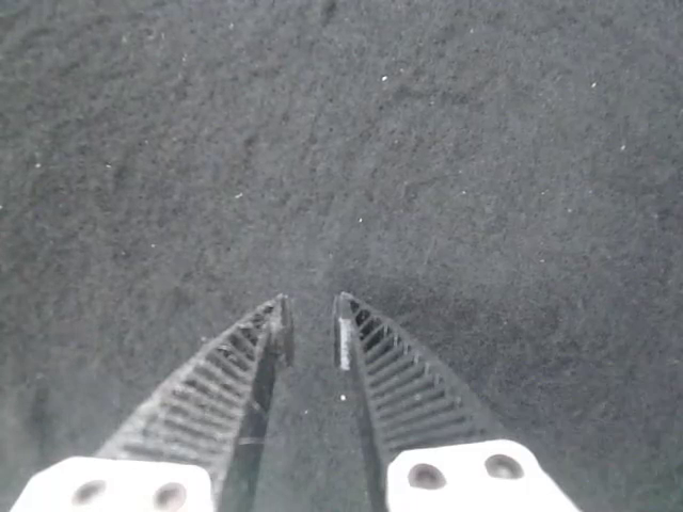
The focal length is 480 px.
Input: How far is the spot at (122, 402) from the spot at (382, 42)?
[a] 27.0 centimeters
[b] 6.3 centimeters
[c] 13.1 centimeters
Output: c
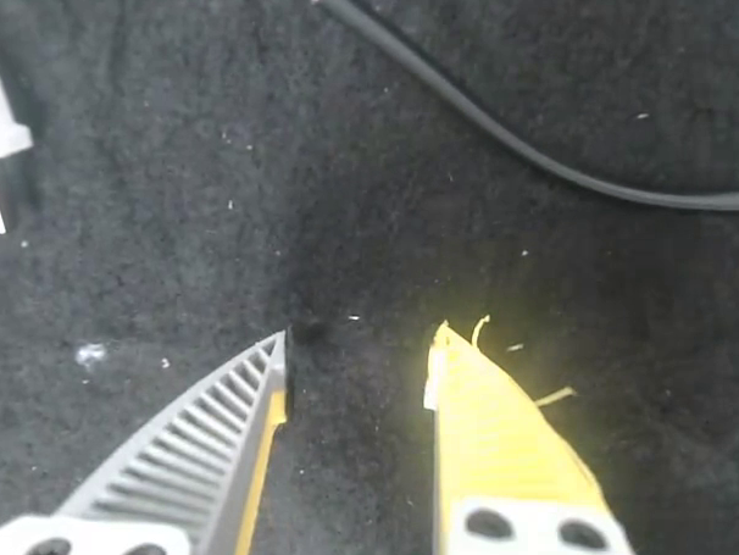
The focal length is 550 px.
Input: How far is the spot at (577, 67) from the spot at (459, 93)?
[a] 1.1 centimeters
[b] 2.3 centimeters
[c] 4.8 centimeters
Output: b
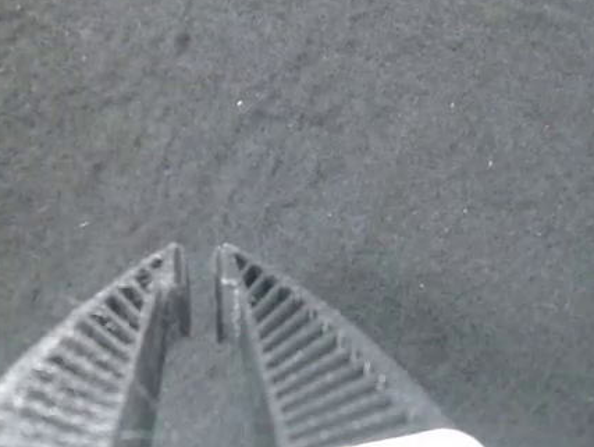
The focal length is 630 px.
Input: How far is the spot at (370, 124) from the spot at (415, 68)?
[a] 2.2 centimeters
[b] 1.1 centimeters
[c] 0.6 centimeters
Output: a
